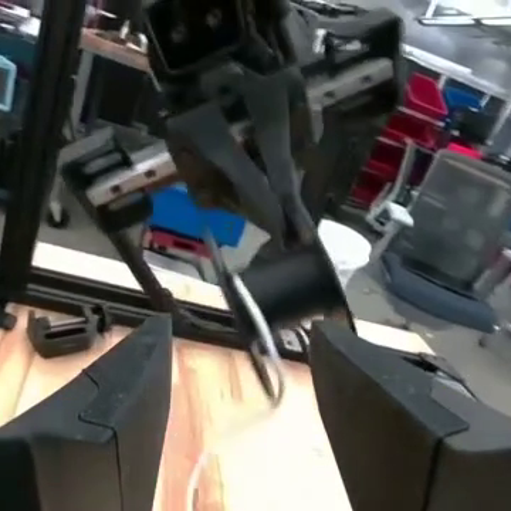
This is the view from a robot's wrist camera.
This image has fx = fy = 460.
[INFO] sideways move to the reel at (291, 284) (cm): right 1.9
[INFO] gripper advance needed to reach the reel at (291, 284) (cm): 4.0
